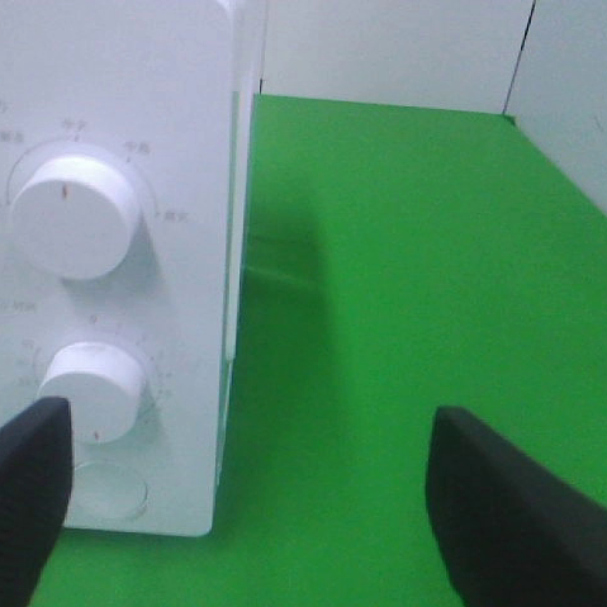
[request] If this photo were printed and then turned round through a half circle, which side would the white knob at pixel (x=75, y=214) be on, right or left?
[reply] right
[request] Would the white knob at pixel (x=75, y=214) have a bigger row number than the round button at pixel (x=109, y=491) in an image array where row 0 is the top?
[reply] no
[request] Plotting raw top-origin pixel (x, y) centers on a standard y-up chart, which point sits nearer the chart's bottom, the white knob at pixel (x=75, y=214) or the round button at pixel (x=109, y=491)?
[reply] the white knob
